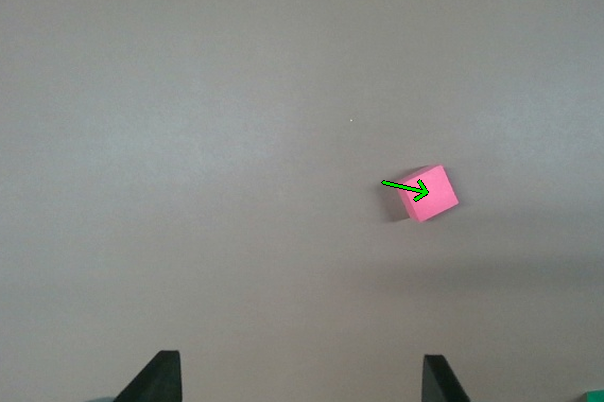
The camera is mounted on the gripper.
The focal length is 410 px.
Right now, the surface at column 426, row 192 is 431 millimetres from the gripper tips.
